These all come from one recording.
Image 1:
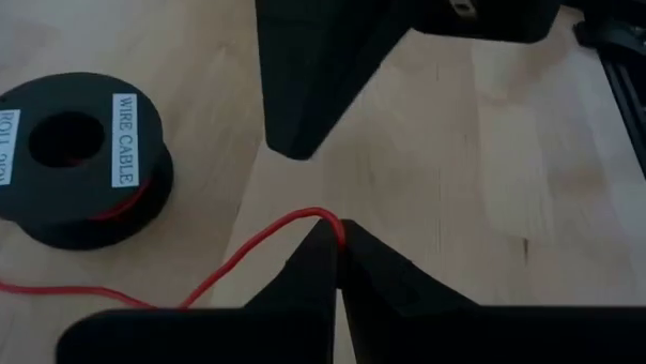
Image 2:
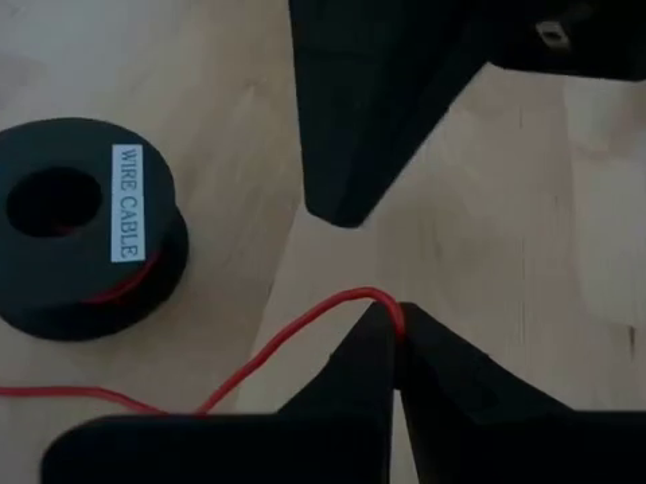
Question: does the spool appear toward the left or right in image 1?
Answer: left

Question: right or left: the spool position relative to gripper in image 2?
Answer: left

